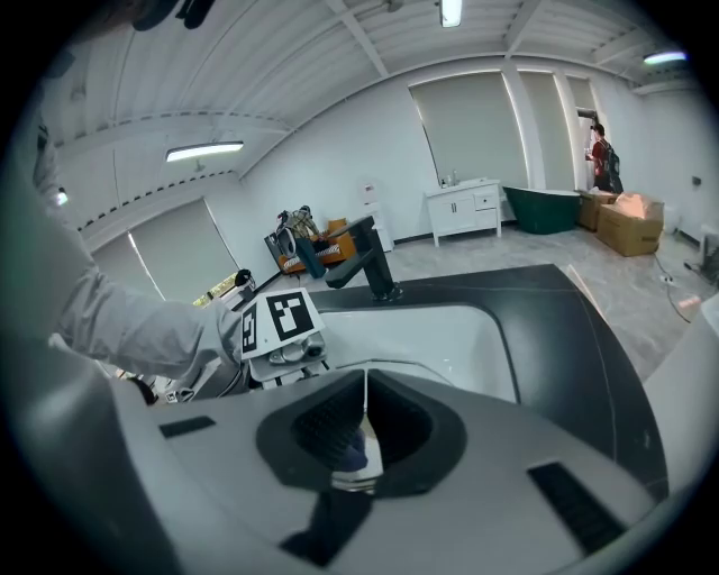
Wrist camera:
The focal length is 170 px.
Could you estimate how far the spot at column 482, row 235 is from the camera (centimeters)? 222.9 centimeters.
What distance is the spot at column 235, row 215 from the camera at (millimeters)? 3212 millimeters.
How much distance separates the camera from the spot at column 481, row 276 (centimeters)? 31.9 centimeters.
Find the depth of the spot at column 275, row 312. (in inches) 6.8 inches.
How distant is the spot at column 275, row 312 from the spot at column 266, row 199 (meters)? 4.330 meters.
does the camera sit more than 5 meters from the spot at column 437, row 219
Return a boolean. False
